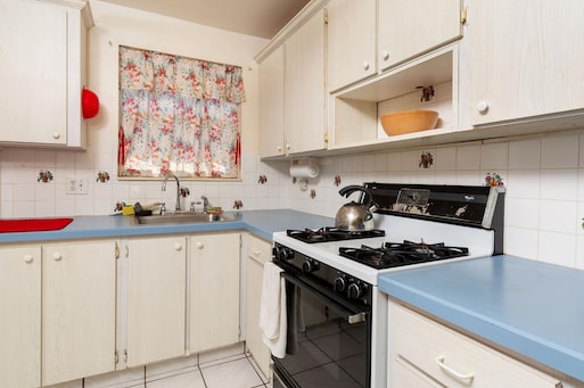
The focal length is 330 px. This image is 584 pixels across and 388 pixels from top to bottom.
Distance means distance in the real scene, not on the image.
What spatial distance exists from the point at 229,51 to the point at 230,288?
1.95 meters

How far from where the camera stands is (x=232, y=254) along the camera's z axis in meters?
2.18

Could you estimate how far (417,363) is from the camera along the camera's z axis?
3.07 feet

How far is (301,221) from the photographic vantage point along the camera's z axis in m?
2.22

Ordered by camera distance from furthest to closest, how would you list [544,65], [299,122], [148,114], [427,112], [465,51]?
[148,114], [299,122], [427,112], [465,51], [544,65]

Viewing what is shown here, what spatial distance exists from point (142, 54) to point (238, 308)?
202cm

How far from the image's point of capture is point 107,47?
2364 millimetres

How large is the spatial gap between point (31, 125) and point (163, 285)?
1212 mm

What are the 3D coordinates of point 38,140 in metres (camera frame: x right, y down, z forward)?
(-1.50, -0.32, 1.91)

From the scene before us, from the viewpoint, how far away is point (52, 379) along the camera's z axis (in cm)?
177

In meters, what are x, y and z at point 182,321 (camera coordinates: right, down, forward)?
(-0.69, 0.80, 2.06)

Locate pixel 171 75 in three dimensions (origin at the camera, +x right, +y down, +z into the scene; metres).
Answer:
(-0.96, -0.94, 2.55)

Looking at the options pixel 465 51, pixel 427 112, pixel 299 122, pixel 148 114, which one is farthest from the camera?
pixel 148 114

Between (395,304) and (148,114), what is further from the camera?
(148,114)

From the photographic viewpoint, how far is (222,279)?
84.8 inches

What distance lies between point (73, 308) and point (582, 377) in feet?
6.95

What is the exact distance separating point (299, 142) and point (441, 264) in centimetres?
124

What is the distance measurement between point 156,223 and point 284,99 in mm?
1273

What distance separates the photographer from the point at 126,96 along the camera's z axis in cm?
246

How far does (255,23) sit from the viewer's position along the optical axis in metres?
2.62

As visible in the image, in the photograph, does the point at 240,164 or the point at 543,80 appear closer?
the point at 543,80

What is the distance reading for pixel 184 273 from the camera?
2052 mm

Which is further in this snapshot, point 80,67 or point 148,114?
point 148,114
